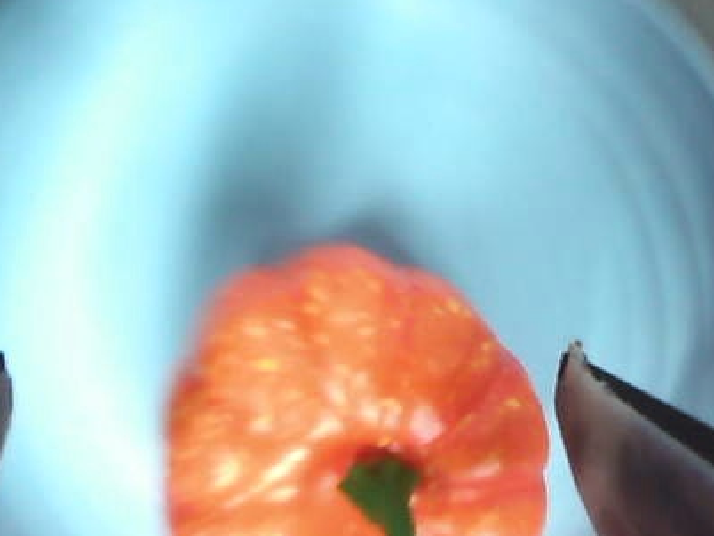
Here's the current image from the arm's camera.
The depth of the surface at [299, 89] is 19.5 centimeters.
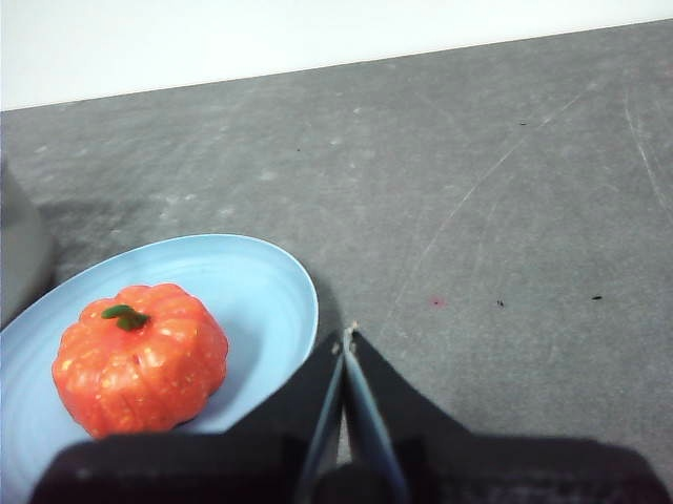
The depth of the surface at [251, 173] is 47.1 centimeters.
